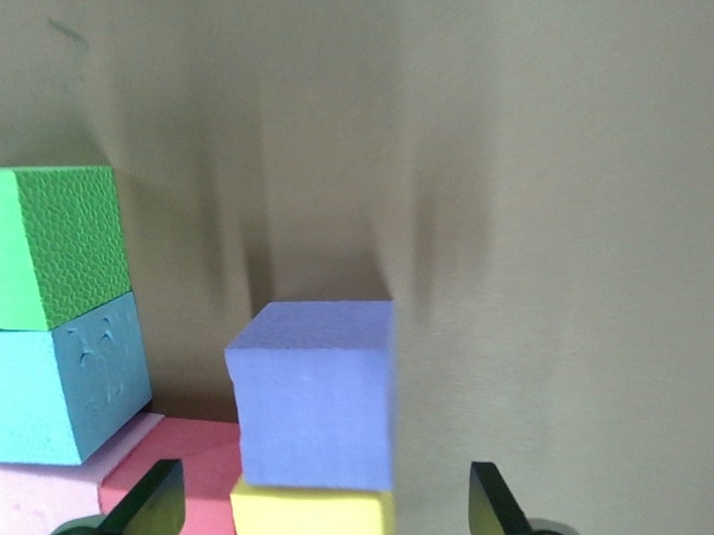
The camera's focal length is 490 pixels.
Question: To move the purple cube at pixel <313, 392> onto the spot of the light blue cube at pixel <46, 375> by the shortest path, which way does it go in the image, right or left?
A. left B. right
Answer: A.

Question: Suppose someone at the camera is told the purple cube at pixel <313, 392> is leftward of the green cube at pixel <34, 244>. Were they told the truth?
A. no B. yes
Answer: A.

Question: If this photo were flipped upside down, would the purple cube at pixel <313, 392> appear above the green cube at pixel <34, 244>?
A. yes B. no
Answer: A.

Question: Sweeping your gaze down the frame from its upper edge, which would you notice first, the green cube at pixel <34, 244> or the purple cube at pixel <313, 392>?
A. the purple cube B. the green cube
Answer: B.

